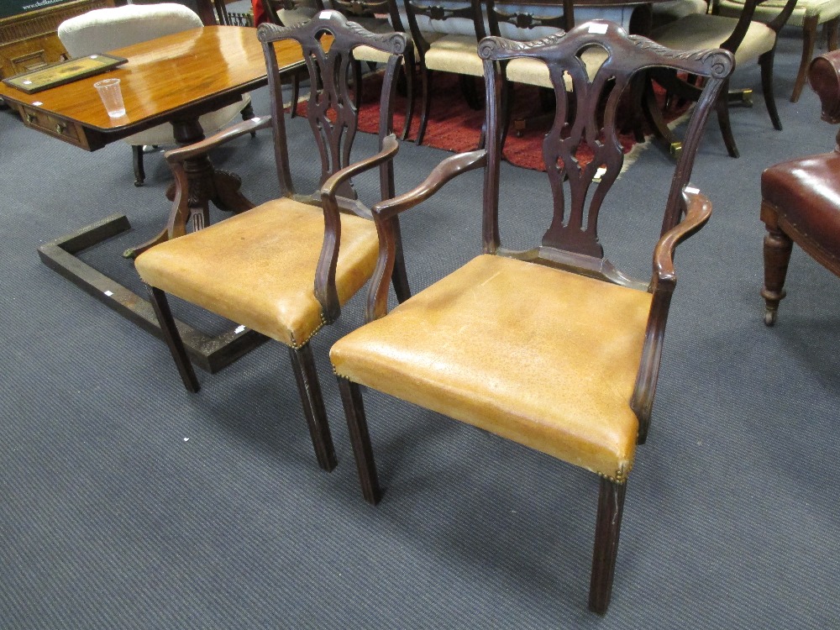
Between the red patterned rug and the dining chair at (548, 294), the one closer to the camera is the dining chair.
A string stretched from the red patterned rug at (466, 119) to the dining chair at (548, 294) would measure 2.09 m.
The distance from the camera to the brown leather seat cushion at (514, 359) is 1.41 m.
